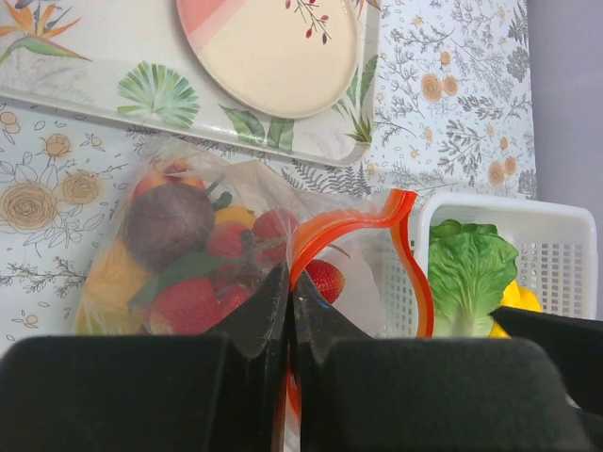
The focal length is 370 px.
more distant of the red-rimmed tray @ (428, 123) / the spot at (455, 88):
no red-rimmed tray visible
the patterned tray @ (160, 93) camera depth:
341 mm
